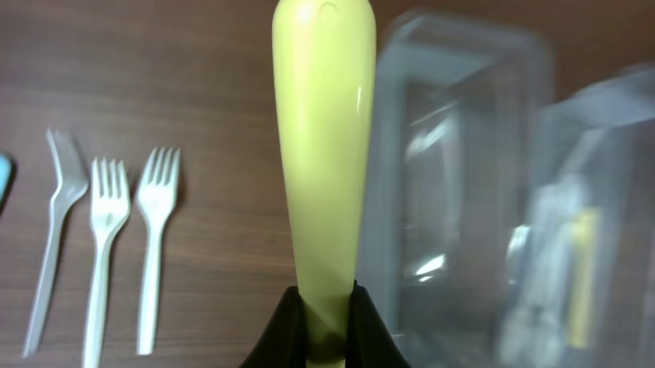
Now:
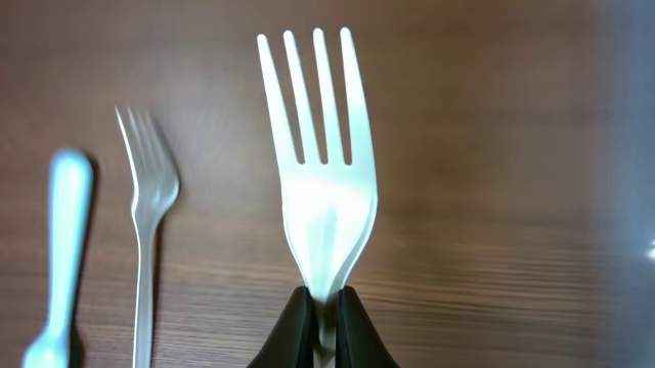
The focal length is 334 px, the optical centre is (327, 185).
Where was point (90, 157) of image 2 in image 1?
[11, 159]
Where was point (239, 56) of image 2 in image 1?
[146, 103]
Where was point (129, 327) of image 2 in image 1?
[28, 290]
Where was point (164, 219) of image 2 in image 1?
[72, 207]
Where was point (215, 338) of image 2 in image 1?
[106, 295]
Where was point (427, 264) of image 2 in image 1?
[258, 243]
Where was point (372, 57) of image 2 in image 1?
[234, 117]
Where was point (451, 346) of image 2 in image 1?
[270, 293]
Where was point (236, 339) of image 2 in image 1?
[123, 295]
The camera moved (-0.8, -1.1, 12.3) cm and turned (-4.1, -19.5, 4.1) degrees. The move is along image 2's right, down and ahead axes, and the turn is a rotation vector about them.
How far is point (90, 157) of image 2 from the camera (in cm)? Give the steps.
Same point in image 1: (11, 159)
Lens distortion: small
Without the rotation = (11, 159) rotated by (4.1, 19.5, -4.1) degrees = (176, 157)
Parallax in x = 176 − 90 = 86 px
Pixels from centre = 176 − 327 = -151 px
Depth = (focal length × move right − pixels from centre × move ahead) / parallax = (334 × (-0.8) − (-151) × 12.3) / 86 = (-267.2 − (-1857.3)) / 86 = 1590.1 / 86 = 18.5 cm
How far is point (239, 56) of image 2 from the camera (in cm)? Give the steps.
Same point in image 1: (146, 103)
Lens distortion: small
Without the rotation = (146, 103) rotated by (4.1, 19.5, -4.1) degrees = (267, 96)
Parallax in y = 96 − 56 = 40 px
Pixels from centre = 96 − 185 = -89 px
Depth = (focal length × move down − pixels from centre × move ahead) / parallax = (334 × (-1.1) − (-89) × 12.3) / 40 = (-367.4 − (-1094.7)) / 40 = 727.3 / 40 = 18.2 cm
